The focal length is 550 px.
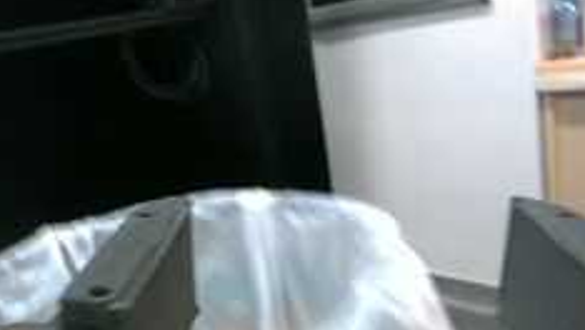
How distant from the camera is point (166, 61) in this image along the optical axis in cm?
150.0

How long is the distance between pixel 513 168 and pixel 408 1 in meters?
0.533

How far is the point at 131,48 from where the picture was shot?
1.421 metres

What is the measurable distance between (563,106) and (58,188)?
4.097 feet

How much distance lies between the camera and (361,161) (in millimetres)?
1795

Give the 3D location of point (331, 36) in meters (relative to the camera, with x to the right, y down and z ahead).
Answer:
(0.122, -0.398, 1.715)

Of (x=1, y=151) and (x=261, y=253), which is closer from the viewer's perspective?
(x=261, y=253)

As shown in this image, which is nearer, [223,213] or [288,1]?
[223,213]

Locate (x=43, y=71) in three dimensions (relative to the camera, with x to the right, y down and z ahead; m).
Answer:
(-0.569, -0.213, 1.268)

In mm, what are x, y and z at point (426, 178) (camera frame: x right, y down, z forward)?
(409, 43, 1654)

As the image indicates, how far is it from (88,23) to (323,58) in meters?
0.735

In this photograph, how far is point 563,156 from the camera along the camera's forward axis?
4.535 ft

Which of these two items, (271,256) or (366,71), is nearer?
(271,256)

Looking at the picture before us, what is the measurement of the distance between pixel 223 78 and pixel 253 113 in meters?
0.139

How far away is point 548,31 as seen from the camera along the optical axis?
1.352m

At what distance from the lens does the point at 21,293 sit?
0.957 feet

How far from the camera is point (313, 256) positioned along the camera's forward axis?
0.292 metres

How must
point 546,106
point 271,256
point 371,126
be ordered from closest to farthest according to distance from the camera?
point 271,256 → point 546,106 → point 371,126

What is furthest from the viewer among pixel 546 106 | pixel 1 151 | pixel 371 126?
pixel 371 126

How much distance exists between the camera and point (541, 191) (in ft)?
4.680

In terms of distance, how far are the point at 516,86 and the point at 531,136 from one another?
5.36 inches

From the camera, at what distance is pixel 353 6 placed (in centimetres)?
159.9

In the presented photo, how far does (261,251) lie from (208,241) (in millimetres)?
35
